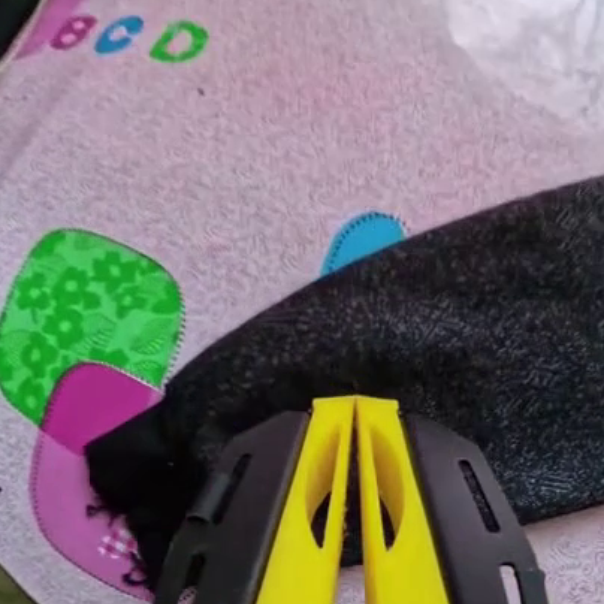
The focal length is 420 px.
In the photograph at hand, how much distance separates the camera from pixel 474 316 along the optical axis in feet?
0.631

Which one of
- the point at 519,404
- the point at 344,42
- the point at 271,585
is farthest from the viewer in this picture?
the point at 344,42

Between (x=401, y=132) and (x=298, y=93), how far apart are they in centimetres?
6.5

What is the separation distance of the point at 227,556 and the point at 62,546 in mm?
232

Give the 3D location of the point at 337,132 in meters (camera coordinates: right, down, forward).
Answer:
(0.018, -0.097, 0.234)

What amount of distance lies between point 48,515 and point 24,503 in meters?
0.023

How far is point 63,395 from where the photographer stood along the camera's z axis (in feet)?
0.758

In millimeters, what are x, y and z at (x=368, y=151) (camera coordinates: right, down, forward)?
(35, -84, 229)

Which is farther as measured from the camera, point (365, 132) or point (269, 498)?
point (365, 132)

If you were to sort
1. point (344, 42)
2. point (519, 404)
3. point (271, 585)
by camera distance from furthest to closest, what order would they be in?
point (344, 42), point (519, 404), point (271, 585)

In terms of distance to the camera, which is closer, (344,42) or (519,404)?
(519,404)

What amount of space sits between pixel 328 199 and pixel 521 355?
12.6cm

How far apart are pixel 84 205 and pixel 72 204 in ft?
0.034

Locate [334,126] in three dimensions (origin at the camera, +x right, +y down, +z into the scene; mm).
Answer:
(17, -101, 235)

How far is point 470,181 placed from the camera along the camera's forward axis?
218 millimetres

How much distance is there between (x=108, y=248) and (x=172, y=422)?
11.2cm

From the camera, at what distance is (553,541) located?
17.6 centimetres

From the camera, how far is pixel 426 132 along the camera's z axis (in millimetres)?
227

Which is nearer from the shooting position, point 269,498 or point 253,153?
point 269,498

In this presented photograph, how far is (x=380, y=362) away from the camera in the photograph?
190 millimetres

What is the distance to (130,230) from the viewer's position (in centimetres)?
24.1

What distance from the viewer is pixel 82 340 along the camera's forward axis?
0.769 ft

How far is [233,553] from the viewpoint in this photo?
0.068 metres
